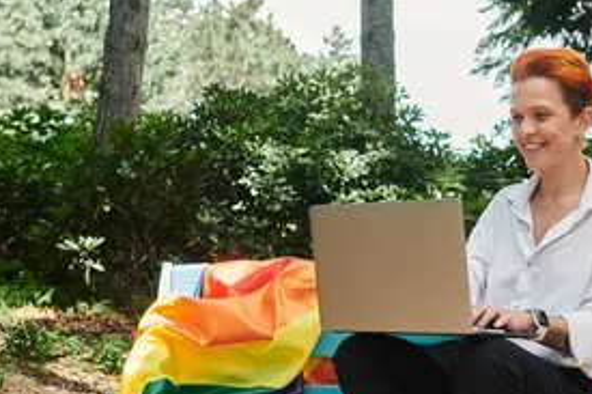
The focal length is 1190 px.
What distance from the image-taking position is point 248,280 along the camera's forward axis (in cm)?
403

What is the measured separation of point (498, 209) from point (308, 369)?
894 mm

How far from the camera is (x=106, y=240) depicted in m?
8.40

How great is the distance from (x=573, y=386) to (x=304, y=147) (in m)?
5.99

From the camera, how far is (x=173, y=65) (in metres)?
38.5

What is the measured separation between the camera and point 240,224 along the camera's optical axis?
8.69 metres

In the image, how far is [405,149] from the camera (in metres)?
9.53

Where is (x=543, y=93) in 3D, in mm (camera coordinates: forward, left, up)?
(3263, -676, 282)

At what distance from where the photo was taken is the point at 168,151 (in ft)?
27.3

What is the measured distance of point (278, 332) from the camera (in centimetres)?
375

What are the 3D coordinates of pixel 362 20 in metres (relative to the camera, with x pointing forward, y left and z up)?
(12.45, -0.69, 1.82)

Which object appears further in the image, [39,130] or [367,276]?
[39,130]

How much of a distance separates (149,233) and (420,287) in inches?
219

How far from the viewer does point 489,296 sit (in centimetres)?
338

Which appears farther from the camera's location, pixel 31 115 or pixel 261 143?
pixel 31 115

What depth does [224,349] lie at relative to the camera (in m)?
3.76

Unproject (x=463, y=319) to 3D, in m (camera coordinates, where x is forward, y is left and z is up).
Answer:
(2.88, -0.41, -0.30)

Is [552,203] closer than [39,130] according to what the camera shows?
Yes

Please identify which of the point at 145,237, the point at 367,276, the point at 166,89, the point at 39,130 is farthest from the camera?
the point at 166,89

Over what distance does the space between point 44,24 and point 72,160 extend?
25.5 m

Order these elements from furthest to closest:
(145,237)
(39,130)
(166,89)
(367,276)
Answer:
(166,89)
(39,130)
(145,237)
(367,276)

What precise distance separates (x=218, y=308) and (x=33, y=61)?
30.7m

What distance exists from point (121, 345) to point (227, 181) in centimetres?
232
